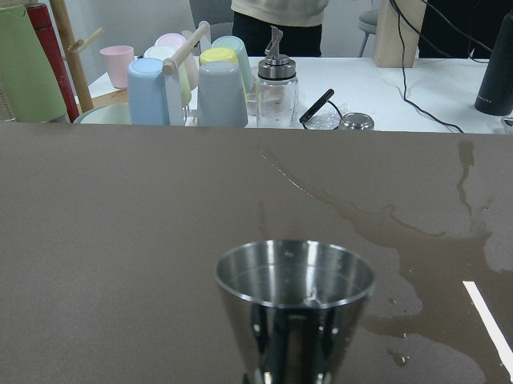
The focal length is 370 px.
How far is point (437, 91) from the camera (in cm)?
84.9
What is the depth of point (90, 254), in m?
0.298
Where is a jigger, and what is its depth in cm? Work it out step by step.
Pixel: (296, 331)
Edges: (227, 312), (360, 312)
Span in pixels = 360 - 227 = 133 px
Actual span ≈ 6.7 cm
Depth = focal length × actual span / span in pixels = 370 × 6.7 / 133 = 18.6 cm
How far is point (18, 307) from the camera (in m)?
0.256
